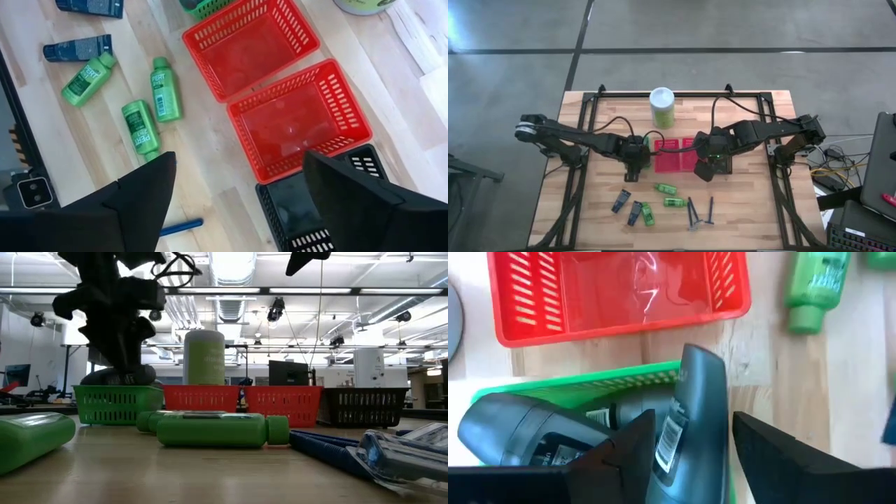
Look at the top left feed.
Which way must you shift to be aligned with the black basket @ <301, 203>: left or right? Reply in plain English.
I'm going with right.
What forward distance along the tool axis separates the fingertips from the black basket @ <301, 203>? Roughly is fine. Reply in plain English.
7 in along the approach axis.
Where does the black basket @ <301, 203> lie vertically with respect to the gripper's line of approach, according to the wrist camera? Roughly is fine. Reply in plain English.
I'd say 7 in down.
